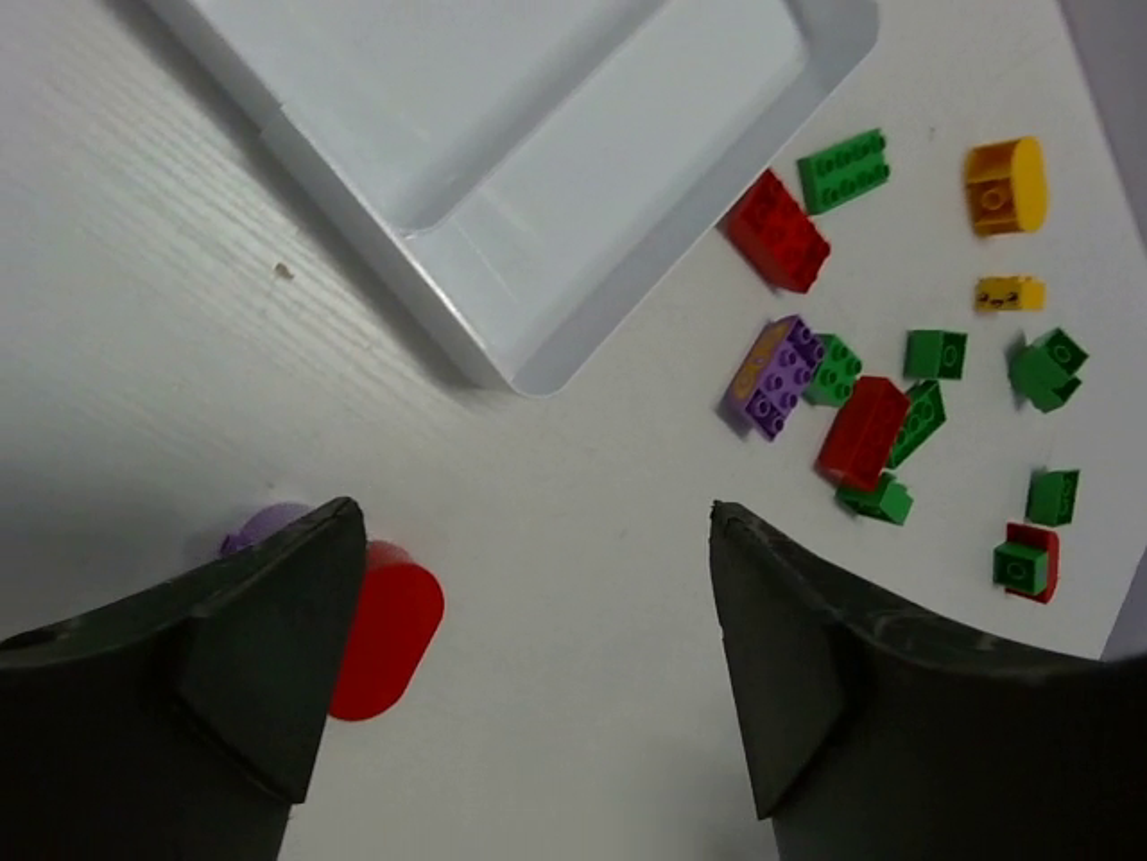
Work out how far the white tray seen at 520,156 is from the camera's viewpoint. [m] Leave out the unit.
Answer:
0.295
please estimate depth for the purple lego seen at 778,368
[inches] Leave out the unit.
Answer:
14.7
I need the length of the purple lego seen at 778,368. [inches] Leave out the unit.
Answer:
2.4
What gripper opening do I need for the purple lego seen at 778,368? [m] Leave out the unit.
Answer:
0.037
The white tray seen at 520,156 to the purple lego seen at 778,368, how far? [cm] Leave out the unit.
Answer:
17.5
